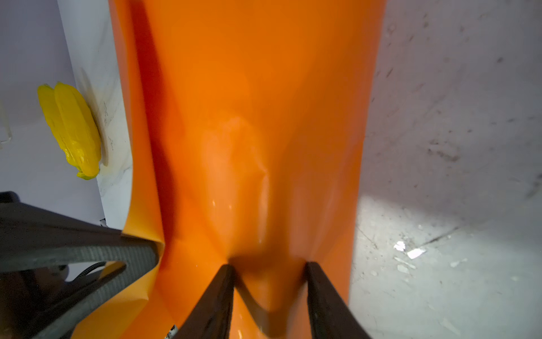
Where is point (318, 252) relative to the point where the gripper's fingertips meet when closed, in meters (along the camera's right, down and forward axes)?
(0.029, -0.006, 0.008)

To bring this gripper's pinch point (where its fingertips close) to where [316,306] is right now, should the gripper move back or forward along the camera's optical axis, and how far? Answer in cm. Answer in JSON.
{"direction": "back", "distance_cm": 1.8}

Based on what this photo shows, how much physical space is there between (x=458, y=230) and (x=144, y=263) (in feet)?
0.566

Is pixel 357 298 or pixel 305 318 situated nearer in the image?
pixel 305 318

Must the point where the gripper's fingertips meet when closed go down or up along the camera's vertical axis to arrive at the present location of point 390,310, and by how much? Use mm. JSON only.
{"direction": "down", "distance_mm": 42}

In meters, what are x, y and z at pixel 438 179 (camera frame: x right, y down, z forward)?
(0.092, 0.008, 0.102)

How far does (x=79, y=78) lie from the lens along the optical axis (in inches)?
17.18

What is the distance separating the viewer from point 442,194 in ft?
0.335

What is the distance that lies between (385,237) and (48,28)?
2.434ft

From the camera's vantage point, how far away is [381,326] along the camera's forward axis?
0.443 ft

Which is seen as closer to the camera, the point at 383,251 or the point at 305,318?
the point at 305,318

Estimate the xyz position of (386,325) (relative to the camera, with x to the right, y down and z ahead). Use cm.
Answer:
(8.3, 10.5, 13.3)

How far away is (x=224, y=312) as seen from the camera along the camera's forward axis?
78 millimetres

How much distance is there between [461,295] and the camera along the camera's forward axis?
0.106 m

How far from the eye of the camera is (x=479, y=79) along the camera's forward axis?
87 millimetres

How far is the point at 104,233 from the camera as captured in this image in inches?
4.07

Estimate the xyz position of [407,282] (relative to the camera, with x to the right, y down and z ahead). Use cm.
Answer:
(8.8, 7.0, 12.0)

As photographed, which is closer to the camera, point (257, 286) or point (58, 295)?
point (257, 286)

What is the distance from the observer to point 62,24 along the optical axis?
0.449 metres

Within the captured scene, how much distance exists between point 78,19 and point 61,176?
0.358 metres

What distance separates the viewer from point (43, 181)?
47.1 centimetres

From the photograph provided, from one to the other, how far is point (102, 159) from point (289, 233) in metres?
0.545

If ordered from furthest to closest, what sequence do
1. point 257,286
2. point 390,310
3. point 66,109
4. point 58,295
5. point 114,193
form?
point 114,193 > point 66,109 > point 390,310 > point 58,295 > point 257,286

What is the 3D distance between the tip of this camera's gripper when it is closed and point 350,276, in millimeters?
82

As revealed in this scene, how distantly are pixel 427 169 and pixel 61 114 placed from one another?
1.815 feet

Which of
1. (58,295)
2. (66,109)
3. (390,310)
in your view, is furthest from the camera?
(66,109)

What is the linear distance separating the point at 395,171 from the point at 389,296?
0.081 meters
